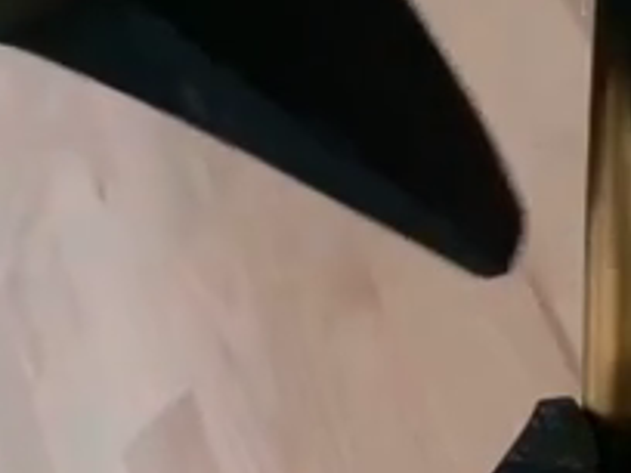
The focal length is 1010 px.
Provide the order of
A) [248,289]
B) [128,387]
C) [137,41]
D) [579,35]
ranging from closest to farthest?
[137,41]
[579,35]
[248,289]
[128,387]

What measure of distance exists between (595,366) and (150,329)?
0.962 ft

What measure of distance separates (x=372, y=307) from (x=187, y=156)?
0.107 m

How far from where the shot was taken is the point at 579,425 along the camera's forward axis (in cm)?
9.5

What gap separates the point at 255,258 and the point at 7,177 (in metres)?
0.171

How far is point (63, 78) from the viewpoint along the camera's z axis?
434mm

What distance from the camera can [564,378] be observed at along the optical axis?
0.799 feet

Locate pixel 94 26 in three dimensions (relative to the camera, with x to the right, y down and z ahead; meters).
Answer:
(-0.019, -0.019, 0.096)

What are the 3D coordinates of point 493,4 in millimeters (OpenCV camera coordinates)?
(48, -62, 269)

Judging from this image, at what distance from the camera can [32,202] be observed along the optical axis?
44.7cm

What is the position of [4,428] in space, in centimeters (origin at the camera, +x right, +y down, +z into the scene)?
(-12.8, 8.2, 45.3)

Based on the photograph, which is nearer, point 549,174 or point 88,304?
point 549,174

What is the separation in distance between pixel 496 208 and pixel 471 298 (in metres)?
0.154

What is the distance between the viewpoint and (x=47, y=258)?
0.436 m

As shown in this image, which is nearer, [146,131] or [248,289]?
[248,289]

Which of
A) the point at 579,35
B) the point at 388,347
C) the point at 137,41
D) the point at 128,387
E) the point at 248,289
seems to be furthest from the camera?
the point at 128,387

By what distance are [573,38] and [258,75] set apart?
169 mm

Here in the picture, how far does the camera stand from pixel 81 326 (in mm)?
412

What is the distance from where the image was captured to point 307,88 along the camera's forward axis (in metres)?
0.102

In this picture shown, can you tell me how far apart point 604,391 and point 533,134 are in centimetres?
16.6

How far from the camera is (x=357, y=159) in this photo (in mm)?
103

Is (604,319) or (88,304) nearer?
(604,319)

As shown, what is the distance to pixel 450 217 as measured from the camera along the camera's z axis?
4.33 inches
